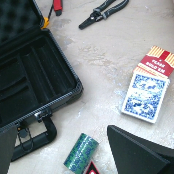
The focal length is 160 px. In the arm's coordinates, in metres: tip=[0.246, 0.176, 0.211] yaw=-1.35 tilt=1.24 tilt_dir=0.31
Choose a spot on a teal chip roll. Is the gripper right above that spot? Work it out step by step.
Teal chip roll: at (80, 152)
Where the gripper would land: (85, 149)
Error right in the image ≈ -0.007 m
Error up in the image ≈ -0.004 m
Image right, in the arm's axes = (cos(yaw), sin(yaw)) = (cos(-1.35), sin(-1.35)) = (0.219, -0.976)
Image up, in the arm's axes = (-sin(yaw), cos(yaw)) = (0.976, 0.219)
Move = error right × image right + error up × image up = -0.007 × (0.219, -0.976) + (-0.004) × (0.976, 0.219) = (-0.005, 0.006) m
New position = tip + move = (0.246, 0.176) + (-0.005, 0.006) = (0.241, 0.182) m
Length of the move = √((-0.005)² + 0.006²) = 0.008 m
Lined up (within 0.02 m)? 0.008 < 0.02, so yes
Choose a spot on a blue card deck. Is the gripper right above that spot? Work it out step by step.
Blue card deck: at (145, 97)
Where the gripper would land: (85, 149)
Error right in the image ≈ 0.125 m
Error up in the image ≈ 0.092 m
Image right, in the arm's axes = (cos(yaw), sin(yaw)) = (cos(-1.35), sin(-1.35)) = (0.219, -0.976)
Image up, in the arm's axes = (-sin(yaw), cos(yaw)) = (0.976, 0.219)
Move = error right × image right + error up × image up = 0.125 × (0.219, -0.976) + 0.092 × (0.976, 0.219) = (0.117, -0.102) m
New position = tip + move = (0.246, 0.176) + (0.117, -0.102) = (0.363, 0.074) m
Length of the move = √(0.117² + (-0.102)²) = 0.155 m
Lined up (within 0.02 m)? 0.155 ≥ 0.02, so no
